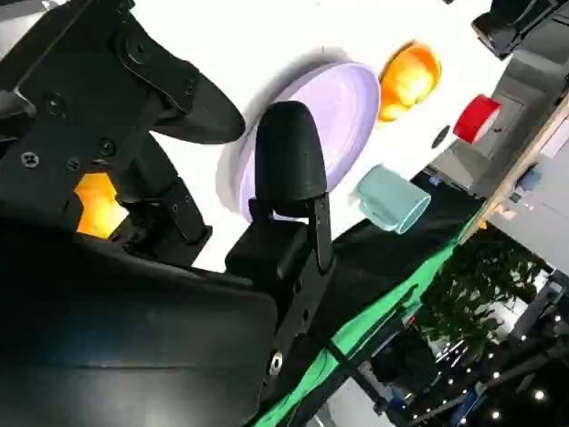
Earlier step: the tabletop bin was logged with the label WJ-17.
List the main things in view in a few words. Gripper, plate, mug, orange objects, red roll, greenery
I'm trying to figure out how much farther back point 464,275 is than point 357,114. Any idea? Depth difference is 3.26 metres.
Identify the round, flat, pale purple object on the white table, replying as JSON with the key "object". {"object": "plate"}
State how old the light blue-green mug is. The photo can't show the mug's age, so I can't tell.
Point 549,278: more than 9.6 metres from the lens or not? No.
What is the depth value of the plate at 333,108? 0.38 metres from the camera.
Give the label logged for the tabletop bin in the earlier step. WJ-17
